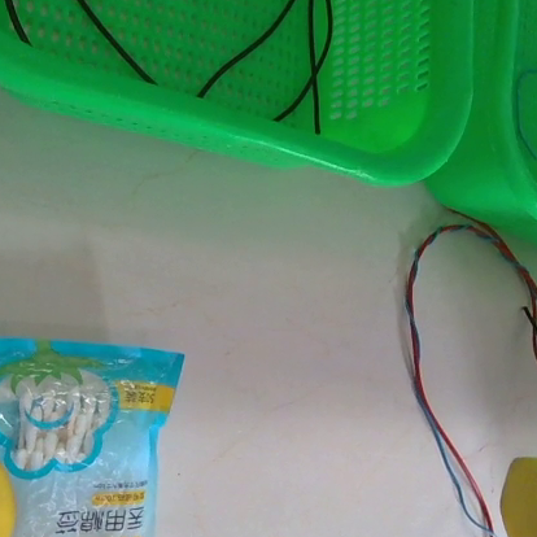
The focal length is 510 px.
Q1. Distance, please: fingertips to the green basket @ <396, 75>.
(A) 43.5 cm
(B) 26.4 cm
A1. B

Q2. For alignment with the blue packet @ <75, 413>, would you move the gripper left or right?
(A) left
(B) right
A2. A

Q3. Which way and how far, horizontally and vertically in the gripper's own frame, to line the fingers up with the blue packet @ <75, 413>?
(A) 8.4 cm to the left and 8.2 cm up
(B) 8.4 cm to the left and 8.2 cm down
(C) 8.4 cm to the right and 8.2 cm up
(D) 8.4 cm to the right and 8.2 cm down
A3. B

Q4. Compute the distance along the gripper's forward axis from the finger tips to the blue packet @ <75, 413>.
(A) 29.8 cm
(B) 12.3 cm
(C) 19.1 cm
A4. B

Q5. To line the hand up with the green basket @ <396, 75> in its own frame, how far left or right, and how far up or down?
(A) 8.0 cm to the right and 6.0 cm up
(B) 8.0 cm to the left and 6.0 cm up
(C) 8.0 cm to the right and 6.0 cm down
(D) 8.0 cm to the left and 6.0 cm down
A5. A

